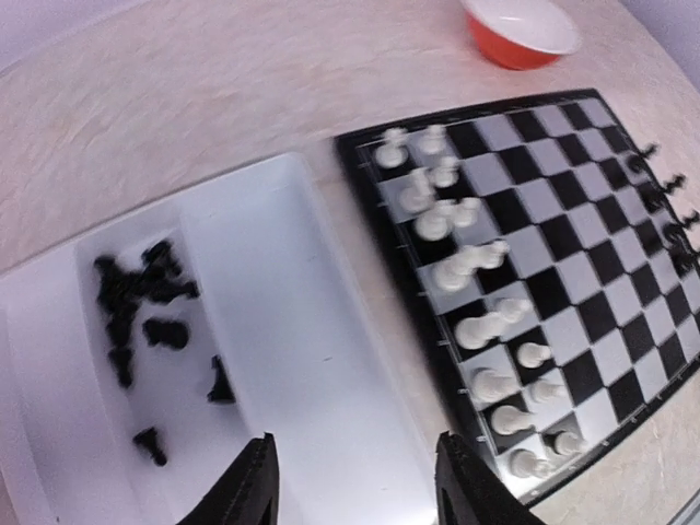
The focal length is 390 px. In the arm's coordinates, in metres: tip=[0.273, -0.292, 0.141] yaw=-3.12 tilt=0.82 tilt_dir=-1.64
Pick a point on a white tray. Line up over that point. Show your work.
White tray: at (280, 312)
Going straight down, the gripper lands at: (336, 426)
Error right in the image ≈ -0.034 m
Error up in the image ≈ 0.070 m
Image right, in the arm's axes = (cos(yaw), sin(yaw)) = (cos(-3.12), sin(-3.12)) = (-1.000, -0.022)
Image up, in the arm's axes = (-sin(yaw), cos(yaw)) = (0.022, -1.000)
Move = error right · image right + error up · image up = -0.034 · (-1.000, -0.022) + 0.070 · (0.022, -1.000) = (0.036, -0.069) m
New position = tip + move = (0.273, -0.292) + (0.036, -0.069) = (0.309, -0.361) m
Length of the move = √(0.036² + (-0.069)²) = 0.078 m
Lined up already (within 0.02 m)? 0.078 ≥ 0.02, so no
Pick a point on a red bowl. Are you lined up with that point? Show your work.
Red bowl: at (518, 33)
Going straight down, the gripper lands at: (336, 426)
Error right in the image ≈ 0.189 m
Error up in the image ≈ 0.349 m
Image right, in the arm's axes = (cos(yaw), sin(yaw)) = (cos(-3.12), sin(-3.12)) = (-1.000, -0.022)
Image up, in the arm's axes = (-sin(yaw), cos(yaw)) = (0.022, -1.000)
Move = error right · image right + error up · image up = 0.189 · (-1.000, -0.022) + 0.349 · (0.022, -1.000) = (-0.181, -0.353) m
New position = tip + move = (0.273, -0.292) + (-0.181, -0.353) = (0.092, -0.645) m
Length of the move = √((-0.181)² + (-0.353)²) = 0.397 m
Lined up (within 0.02 m)? 0.397 ≥ 0.02, so no
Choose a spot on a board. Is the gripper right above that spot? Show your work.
Board: at (543, 158)
Going straight down, the gripper lands at: (336, 426)
Error right in the image ≈ 0.162 m
Error up in the image ≈ 0.185 m
Image right, in the arm's axes = (cos(yaw), sin(yaw)) = (cos(-3.12), sin(-3.12)) = (-1.000, -0.022)
Image up, in the arm's axes = (-sin(yaw), cos(yaw)) = (0.022, -1.000)
Move = error right · image right + error up · image up = 0.162 · (-1.000, -0.022) + 0.185 · (0.022, -1.000) = (-0.158, -0.189) m
New position = tip + move = (0.273, -0.292) + (-0.158, -0.189) = (0.115, -0.481) m
Length of the move = √((-0.158)² + (-0.189)²) = 0.246 m
Lined up (within 0.02 m)? 0.246 ≥ 0.02, so no
